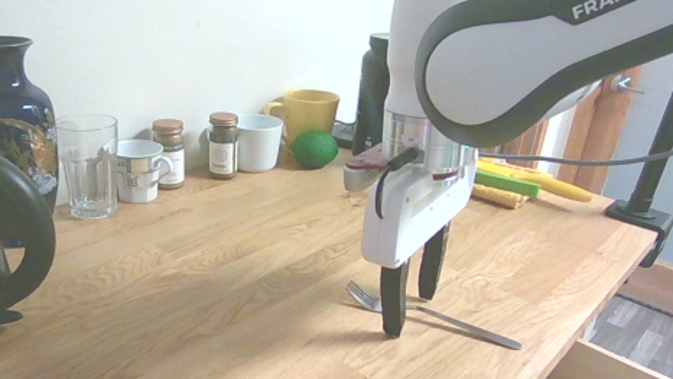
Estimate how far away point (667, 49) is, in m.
0.314
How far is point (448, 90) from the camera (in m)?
0.380
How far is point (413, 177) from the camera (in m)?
0.494
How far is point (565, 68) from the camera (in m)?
0.340
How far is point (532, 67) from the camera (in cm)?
34.9
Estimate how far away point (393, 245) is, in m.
0.489
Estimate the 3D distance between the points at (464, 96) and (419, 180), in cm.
13.6
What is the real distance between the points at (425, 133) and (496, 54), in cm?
14.7
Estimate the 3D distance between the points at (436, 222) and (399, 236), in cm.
9.1
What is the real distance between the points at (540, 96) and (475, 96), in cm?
3.8
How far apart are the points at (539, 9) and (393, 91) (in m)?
0.182
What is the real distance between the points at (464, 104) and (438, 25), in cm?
6.1
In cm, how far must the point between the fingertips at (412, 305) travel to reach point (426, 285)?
4.0
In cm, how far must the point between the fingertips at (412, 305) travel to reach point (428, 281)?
4.2
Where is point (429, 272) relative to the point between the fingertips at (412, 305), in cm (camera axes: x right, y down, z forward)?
2.5, -3.4, 1.9
